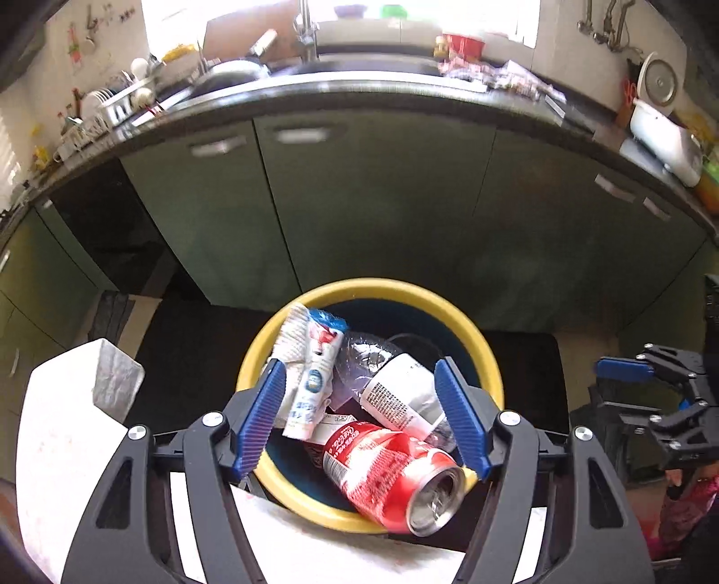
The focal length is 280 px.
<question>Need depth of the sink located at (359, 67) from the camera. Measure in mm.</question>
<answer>534 mm</answer>
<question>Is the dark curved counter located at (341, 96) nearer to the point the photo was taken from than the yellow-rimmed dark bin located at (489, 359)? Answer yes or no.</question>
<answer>No</answer>
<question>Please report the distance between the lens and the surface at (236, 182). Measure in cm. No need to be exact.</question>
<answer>50 cm</answer>
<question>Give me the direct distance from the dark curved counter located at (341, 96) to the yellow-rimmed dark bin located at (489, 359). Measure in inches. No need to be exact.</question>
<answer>16 in</answer>
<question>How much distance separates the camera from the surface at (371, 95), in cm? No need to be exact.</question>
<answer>33 cm</answer>
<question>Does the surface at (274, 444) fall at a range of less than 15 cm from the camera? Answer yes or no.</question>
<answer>No</answer>
